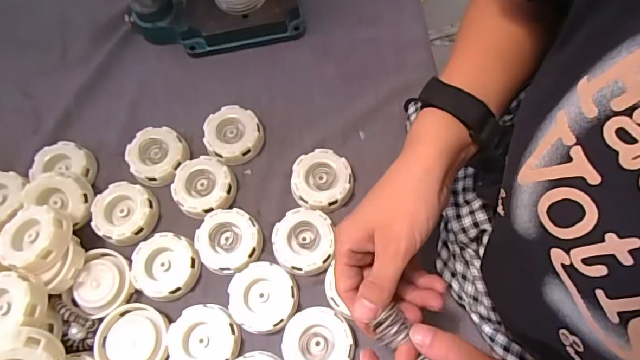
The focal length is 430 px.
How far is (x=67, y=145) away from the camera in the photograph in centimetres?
46.4

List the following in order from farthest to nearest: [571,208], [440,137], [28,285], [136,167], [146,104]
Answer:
[146,104] → [136,167] → [28,285] → [440,137] → [571,208]

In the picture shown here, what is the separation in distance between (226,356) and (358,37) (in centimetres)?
38.1

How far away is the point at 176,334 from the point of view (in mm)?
384

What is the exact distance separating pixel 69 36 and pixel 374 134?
0.40 meters

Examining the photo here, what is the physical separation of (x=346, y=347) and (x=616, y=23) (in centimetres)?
29.9

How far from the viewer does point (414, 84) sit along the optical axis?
18.80 inches

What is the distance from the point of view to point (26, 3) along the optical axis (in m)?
0.57

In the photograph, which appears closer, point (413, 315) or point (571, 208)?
point (571, 208)

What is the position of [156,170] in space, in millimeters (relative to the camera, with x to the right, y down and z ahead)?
(-168, -10, 443)

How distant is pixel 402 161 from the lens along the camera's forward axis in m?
0.30

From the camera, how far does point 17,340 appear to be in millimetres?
344

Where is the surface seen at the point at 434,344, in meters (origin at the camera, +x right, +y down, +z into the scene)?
(0.073, 0.104, 0.274)

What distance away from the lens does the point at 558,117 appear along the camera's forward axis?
0.711 feet

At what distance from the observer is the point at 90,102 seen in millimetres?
501

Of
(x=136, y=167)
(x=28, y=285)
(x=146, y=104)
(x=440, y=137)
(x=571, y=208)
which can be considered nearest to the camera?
(x=571, y=208)

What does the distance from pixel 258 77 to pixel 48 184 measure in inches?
9.60

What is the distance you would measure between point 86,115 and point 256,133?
0.20 meters

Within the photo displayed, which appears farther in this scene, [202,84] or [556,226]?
[202,84]

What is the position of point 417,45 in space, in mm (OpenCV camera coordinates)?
(115, -158, 506)

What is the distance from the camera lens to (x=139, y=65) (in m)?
0.52

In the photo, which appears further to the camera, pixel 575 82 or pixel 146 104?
pixel 146 104

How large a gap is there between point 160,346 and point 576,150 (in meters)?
0.36
